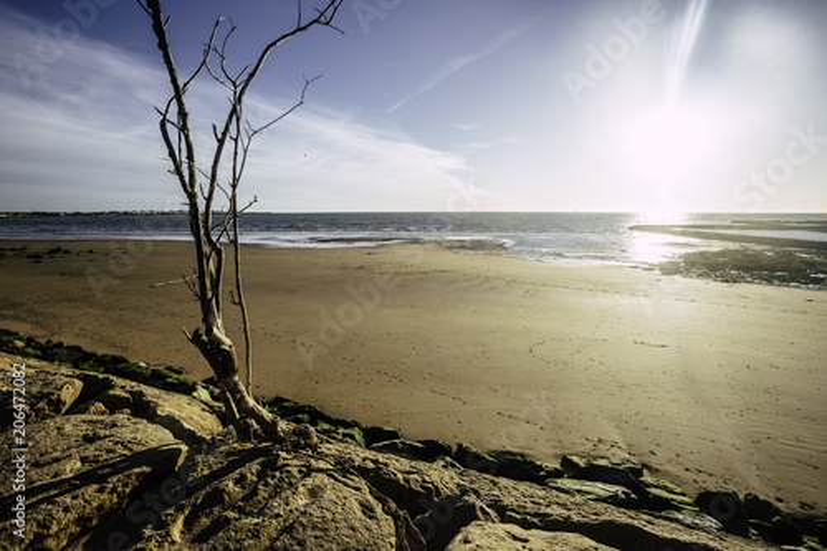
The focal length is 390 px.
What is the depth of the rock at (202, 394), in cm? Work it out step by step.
Endpoints: (194, 386), (215, 402)
Physical span ≈ 36.1 cm
Span in the image = sqrt((215 - 194)^2 + (402 - 386)^2) = 26 px
Distance from the camera = focal length * physical span / span in the image = 390 * 36.1 / 26 = 541.5 cm
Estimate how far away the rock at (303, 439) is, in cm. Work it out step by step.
Endpoints: (305, 423), (305, 450)
Physical span ≈ 20.4 cm
Span in the image = 450 - 423 = 27 px
Distance from the camera = focal length * physical span / span in the image = 390 * 20.4 / 27 = 294.7 cm
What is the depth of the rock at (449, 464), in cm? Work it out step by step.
Endpoints: (433, 459), (464, 470)
Physical span ≈ 35.8 cm
Span in the image = sqrt((464 - 433)^2 + (470 - 459)^2) = 33 px
Distance from the camera = focal length * physical span / span in the image = 390 * 35.8 / 33 = 423.1 cm
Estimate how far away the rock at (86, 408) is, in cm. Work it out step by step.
Endpoints: (68, 411), (109, 413)
Physical span ≈ 36.2 cm
Span in the image = sqrt((109 - 68)^2 + (413 - 411)^2) = 41 px
Distance from the camera = focal length * physical span / span in the image = 390 * 36.2 / 41 = 344.3 cm
